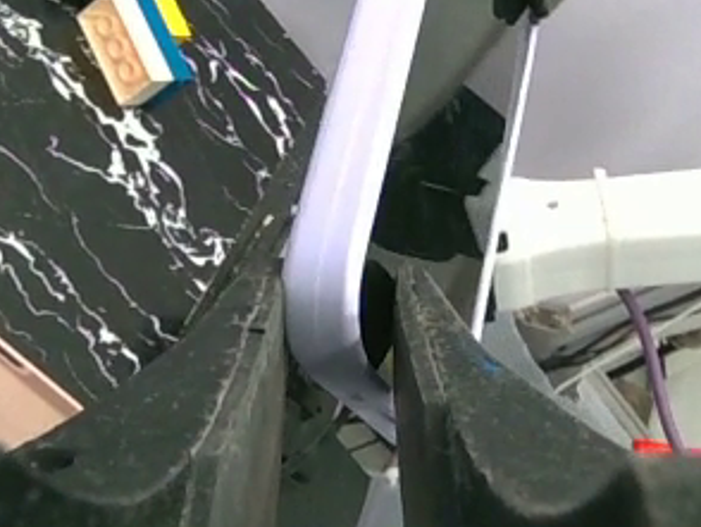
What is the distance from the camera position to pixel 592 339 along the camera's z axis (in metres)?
0.89

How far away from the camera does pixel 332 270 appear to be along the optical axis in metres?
0.13

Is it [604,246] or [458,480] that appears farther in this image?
[604,246]

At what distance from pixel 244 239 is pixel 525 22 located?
397mm

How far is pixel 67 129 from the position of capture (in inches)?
20.31

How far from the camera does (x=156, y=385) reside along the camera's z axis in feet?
0.31

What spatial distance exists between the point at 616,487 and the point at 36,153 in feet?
1.60

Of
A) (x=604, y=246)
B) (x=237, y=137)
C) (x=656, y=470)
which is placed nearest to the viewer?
(x=656, y=470)

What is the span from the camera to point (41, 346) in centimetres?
44.3

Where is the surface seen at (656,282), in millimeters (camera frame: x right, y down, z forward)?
(169, 10, 518)

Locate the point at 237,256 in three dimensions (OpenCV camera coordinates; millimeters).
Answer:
(-71, -5, 588)

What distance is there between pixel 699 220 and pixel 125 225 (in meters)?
0.31

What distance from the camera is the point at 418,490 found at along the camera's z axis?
90 millimetres

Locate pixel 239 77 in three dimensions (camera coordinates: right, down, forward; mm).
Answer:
(-82, -137, 680)

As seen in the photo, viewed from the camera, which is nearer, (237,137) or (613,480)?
(613,480)

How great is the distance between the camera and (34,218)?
471mm

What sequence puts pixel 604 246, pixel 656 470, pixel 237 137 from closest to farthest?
pixel 656 470 → pixel 604 246 → pixel 237 137

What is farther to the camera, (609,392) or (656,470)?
(609,392)

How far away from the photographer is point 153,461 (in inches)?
2.94

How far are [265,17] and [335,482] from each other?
379 mm

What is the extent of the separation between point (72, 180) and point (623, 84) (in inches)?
18.40

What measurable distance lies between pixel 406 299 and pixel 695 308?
76.3 centimetres

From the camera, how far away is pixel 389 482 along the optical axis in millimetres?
616
